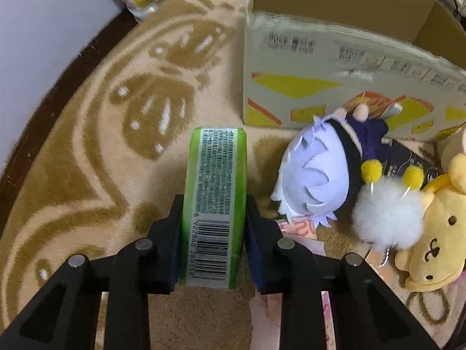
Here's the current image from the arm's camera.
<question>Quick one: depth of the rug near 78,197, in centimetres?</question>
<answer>Its depth is about 18.6 centimetres.</answer>
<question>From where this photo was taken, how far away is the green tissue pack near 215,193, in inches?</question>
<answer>Its depth is about 3.8 inches.</answer>
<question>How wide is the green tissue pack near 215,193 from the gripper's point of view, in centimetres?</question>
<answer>Something like 2.7 centimetres.</answer>
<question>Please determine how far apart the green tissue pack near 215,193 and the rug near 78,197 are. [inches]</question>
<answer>Estimated: 6.4 inches.</answer>
